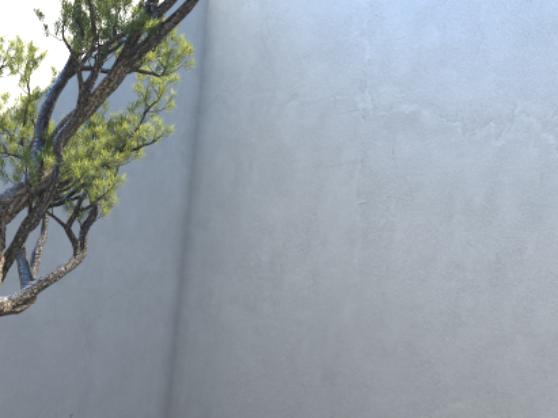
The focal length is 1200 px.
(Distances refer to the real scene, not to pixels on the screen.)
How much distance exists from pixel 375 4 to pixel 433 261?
132 cm

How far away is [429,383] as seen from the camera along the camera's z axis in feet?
18.1

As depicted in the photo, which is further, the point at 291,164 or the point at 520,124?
the point at 291,164

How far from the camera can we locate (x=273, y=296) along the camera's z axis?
240 inches

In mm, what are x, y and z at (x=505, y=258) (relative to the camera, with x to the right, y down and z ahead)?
(1020, 223, 5364)

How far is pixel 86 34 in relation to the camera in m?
3.64

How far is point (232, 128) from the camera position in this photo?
6.36 metres

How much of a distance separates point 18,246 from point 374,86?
2.99 m

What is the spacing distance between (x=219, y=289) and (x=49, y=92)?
2930 millimetres

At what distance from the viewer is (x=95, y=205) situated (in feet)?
12.2

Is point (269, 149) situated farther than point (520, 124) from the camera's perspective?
Yes

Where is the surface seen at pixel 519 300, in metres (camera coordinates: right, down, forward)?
(1.07, 0.41, 5.30)

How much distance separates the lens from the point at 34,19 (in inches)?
219

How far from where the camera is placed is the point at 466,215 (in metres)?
5.50

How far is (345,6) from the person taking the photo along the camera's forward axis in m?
6.03

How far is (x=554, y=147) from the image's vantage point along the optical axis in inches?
208

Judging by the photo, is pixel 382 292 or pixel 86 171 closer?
pixel 86 171

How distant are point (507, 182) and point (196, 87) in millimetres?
1917

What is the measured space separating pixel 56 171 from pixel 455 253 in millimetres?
2687

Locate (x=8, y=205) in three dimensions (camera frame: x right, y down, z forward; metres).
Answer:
(-0.71, -0.01, 3.19)

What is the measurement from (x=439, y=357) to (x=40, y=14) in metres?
2.88

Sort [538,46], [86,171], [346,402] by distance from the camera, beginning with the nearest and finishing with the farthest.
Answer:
[86,171], [538,46], [346,402]

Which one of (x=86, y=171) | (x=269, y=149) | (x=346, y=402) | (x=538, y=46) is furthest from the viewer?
(x=269, y=149)
